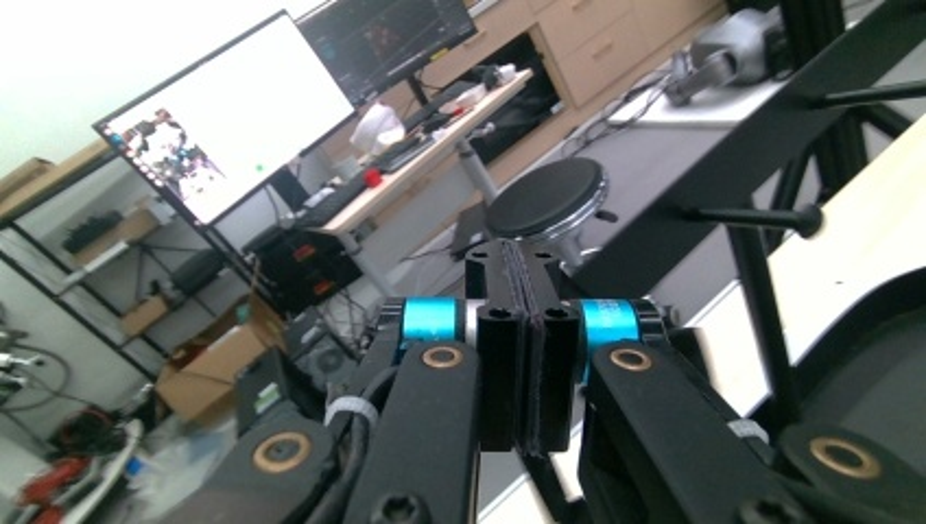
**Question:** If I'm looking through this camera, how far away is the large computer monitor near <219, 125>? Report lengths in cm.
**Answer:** It's 132.4 centimeters away.

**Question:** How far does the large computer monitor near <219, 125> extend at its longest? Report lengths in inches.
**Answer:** It comes to about 23.4 inches.

